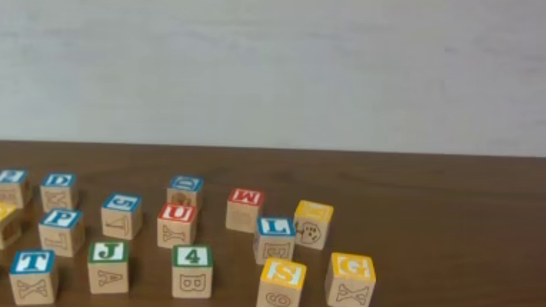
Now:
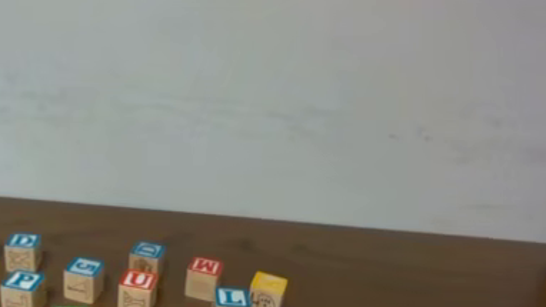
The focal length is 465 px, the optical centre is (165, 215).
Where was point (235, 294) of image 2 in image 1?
[278, 223]
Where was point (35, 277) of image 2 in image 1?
[72, 215]
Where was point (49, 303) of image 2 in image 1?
[88, 240]
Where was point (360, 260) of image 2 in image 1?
[412, 186]
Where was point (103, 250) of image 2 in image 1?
[140, 186]
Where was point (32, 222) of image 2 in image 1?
[67, 163]
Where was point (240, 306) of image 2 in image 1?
[284, 234]
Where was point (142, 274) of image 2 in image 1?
[180, 208]
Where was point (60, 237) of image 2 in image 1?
[96, 176]
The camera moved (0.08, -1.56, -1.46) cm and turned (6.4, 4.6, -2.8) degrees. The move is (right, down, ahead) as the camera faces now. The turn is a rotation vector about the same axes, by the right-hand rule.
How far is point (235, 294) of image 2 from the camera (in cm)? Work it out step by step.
In image 1: (278, 223)
Lens distortion: small
With the camera's turn undone = (278, 223) rotated by (-6.4, -4.6, 2.8) degrees = (238, 279)
Disparity in y = 279 − 294 = -15 px
Pixels from centre = 279 − 215 = 64 px
Depth = (focal length × move down − pixels from centre × move ahead) / disparity = (465 × (-1.56) − 64 × (-1.46)) / (-15) = (-725.4 − (-93.44)) / (-15) = -631.96 / (-15) = 42.1 cm
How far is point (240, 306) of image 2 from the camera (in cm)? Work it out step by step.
In image 1: (284, 234)
Lens distortion: small
With the camera's turn undone = (284, 234) rotated by (-6.4, -4.6, 2.8) degrees = (244, 291)
Disparity in y = 291 − 306 = -15 px
Pixels from centre = 291 − 215 = 76 px
Depth = (focal length × move down − pixels from centre × move ahead) / disparity = (465 × (-1.56) − 76 × (-1.46)) / (-15) = (-725.4 − (-110.96)) / (-15) = -614.44 / (-15) = 41.0 cm
